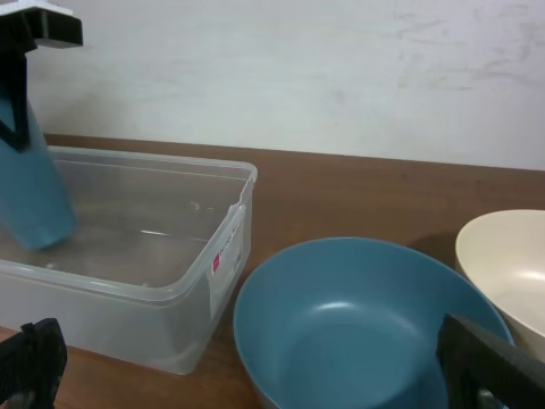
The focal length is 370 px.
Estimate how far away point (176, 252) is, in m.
0.41
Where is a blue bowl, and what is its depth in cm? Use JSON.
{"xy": [344, 302], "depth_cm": 31.2}
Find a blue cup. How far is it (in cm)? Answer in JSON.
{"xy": [11, 177], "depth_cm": 34.2}
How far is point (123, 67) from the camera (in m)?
0.65
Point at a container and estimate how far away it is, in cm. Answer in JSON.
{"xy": [125, 297], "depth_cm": 22.6}
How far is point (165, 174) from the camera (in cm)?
38.9
